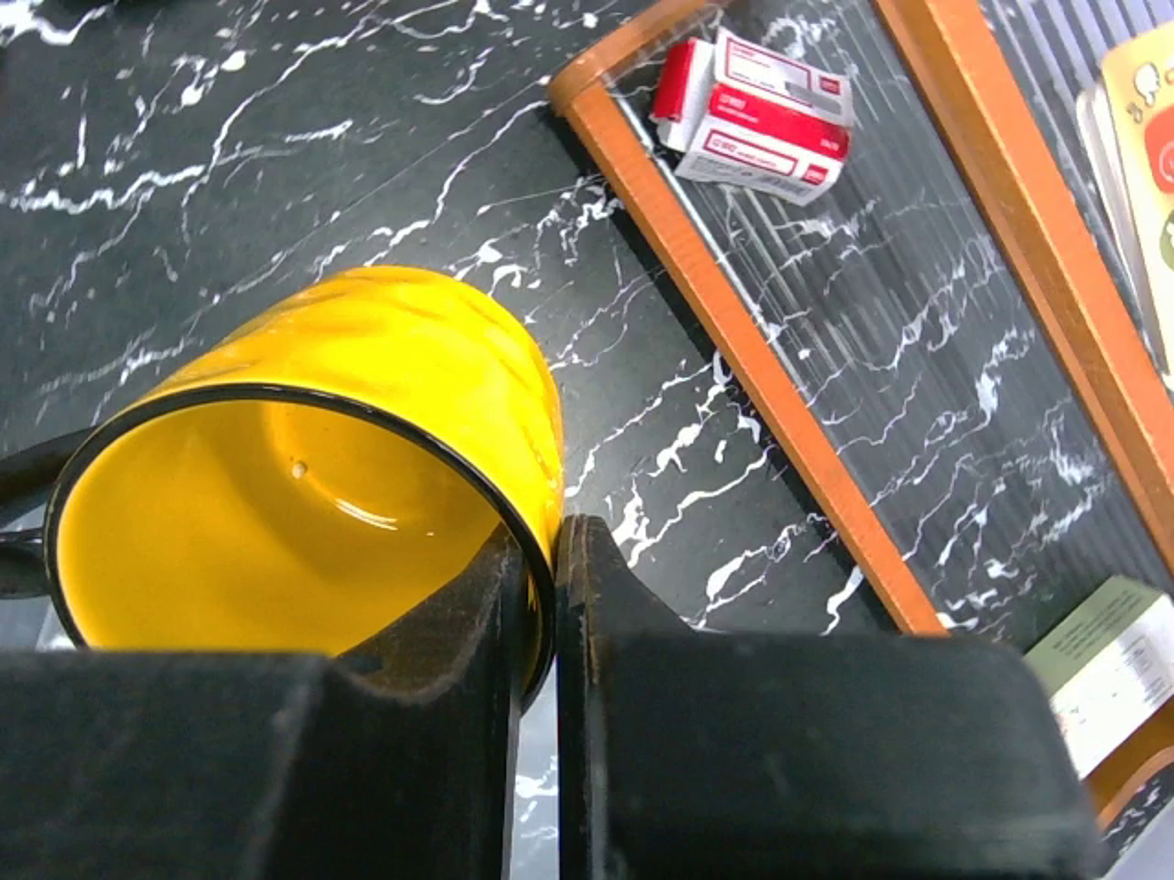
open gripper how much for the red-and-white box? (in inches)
2.3 in

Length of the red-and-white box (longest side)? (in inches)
3.5 in

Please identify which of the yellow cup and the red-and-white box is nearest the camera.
the yellow cup

